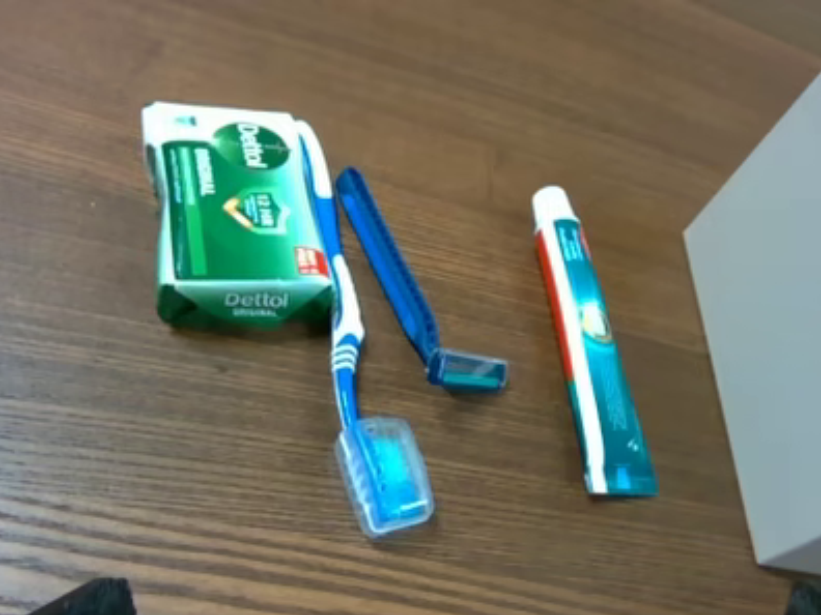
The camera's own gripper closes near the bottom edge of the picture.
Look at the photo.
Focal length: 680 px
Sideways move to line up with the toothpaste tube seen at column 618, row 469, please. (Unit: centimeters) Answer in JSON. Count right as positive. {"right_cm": 5.8}
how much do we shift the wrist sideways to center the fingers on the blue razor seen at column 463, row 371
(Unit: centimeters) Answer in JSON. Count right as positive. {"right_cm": 0.1}
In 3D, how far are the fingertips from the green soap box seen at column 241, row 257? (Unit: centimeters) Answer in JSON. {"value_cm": 15.8}
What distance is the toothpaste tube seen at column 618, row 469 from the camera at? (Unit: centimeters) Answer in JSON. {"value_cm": 24.7}
